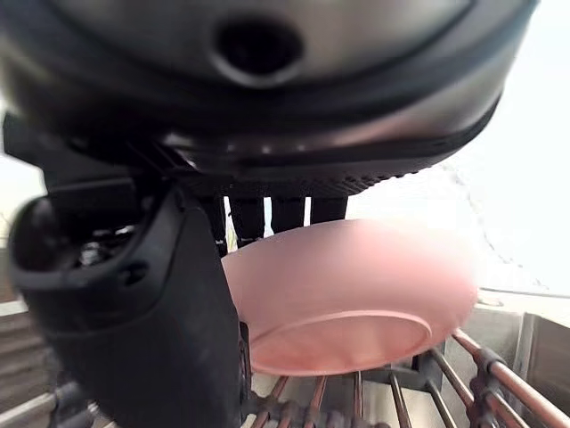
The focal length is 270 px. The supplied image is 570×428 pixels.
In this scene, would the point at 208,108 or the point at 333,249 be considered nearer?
the point at 208,108

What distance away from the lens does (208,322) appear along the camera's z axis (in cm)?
6.6

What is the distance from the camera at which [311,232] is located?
103 mm

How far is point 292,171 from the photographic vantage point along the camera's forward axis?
0.216ft

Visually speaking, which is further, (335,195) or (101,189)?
(335,195)

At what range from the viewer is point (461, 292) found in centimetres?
11.2

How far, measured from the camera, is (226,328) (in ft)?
0.25

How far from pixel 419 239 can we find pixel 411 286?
0.74 inches

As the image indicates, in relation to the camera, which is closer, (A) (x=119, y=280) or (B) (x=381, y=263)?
(A) (x=119, y=280)

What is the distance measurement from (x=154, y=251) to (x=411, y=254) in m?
0.09

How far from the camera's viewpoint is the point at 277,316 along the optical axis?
10.2 centimetres

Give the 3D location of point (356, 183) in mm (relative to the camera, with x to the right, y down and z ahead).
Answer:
(20, -11, 75)

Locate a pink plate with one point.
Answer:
(355,293)

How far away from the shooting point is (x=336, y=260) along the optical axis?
99 mm

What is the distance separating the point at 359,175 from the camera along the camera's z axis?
0.07 m

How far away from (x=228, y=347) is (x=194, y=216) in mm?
39

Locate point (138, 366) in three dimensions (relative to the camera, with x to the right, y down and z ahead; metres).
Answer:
(-0.029, 0.028, 0.053)
